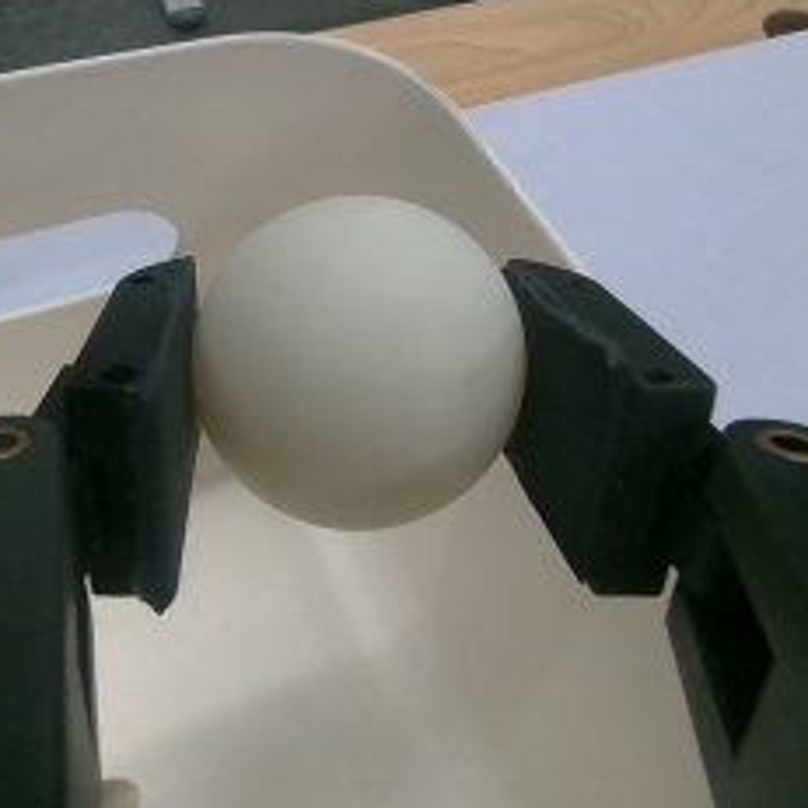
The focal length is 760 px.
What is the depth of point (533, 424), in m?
0.102
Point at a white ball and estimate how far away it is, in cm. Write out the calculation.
Location: (358, 351)
Edge pixels: (358, 197), (358, 526)
Apparent size = 526 - 197 = 329 px
True size ≈ 4.5 cm
Distance = focal length · true size / apparent size = 760 · 4.5 / 329 = 10.4 cm
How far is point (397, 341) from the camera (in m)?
0.095
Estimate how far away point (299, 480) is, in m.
0.101
